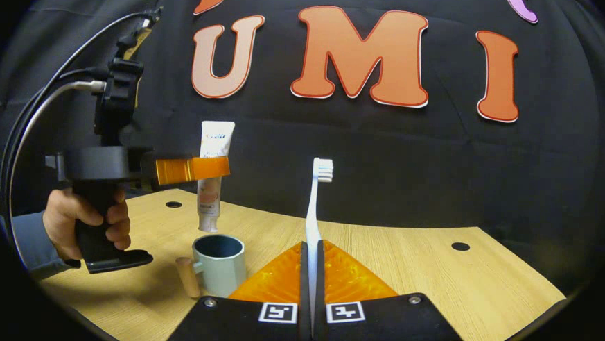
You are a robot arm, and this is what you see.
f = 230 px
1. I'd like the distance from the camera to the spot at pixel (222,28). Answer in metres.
approx. 0.538 m
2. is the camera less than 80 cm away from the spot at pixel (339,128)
yep
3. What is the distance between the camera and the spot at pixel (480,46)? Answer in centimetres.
approx. 33.0 cm
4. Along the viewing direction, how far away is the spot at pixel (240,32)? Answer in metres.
approx. 0.524 m
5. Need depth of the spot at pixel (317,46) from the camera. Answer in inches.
approx. 18.5 in
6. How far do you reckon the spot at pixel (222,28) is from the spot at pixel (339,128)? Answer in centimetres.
approx. 52.7 cm
